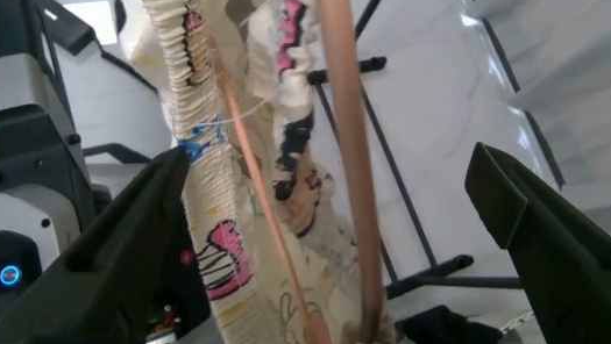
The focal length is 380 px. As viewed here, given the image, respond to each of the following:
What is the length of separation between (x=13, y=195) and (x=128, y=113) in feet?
2.67

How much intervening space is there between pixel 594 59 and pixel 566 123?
24.1 centimetres

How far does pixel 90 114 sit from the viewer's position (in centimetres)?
105.8

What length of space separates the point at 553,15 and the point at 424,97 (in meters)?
0.50

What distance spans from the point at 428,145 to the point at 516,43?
21.41 inches

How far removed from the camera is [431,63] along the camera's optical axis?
1.39 metres

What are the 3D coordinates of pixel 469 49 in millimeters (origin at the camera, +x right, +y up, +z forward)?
(628, 471, 1443)

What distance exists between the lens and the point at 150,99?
1090mm

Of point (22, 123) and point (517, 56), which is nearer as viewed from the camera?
point (22, 123)

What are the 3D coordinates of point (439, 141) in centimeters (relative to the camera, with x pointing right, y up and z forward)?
(46.1, 10.7, 130.8)

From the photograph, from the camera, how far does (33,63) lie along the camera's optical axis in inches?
13.51

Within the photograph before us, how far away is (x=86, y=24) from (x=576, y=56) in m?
1.49

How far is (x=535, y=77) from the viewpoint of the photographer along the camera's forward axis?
4.468 feet

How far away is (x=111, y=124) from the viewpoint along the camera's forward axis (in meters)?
1.06

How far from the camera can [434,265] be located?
1178mm

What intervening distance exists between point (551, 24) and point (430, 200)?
74.2 cm

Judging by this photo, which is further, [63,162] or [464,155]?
[464,155]

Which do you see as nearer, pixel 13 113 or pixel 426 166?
pixel 13 113

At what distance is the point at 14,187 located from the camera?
0.34m

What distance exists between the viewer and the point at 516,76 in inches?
55.91

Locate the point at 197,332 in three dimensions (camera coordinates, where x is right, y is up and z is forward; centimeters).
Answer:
(-21.6, -32.2, 75.4)
